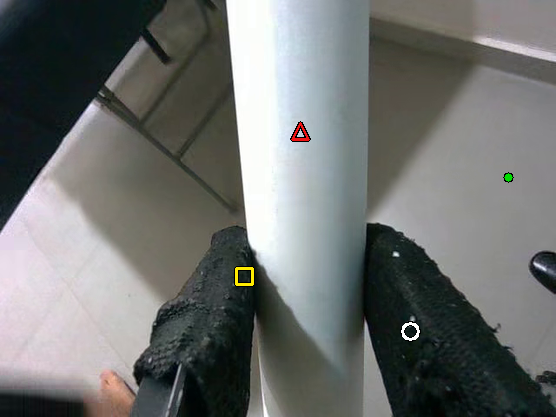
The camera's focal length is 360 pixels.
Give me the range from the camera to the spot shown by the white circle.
6.2 centimetres
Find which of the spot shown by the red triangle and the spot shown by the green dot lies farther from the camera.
The spot shown by the green dot
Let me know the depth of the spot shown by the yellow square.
7.6 centimetres
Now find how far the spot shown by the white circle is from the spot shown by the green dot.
95.8 centimetres
